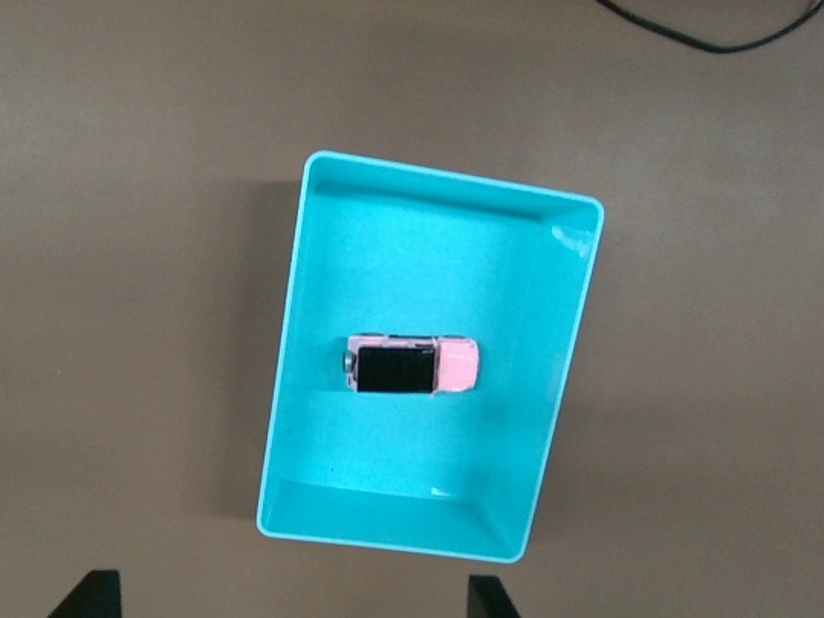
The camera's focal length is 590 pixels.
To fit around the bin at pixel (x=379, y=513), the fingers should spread 10.2 inches.
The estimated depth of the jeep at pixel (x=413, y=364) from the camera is 21.4 inches.
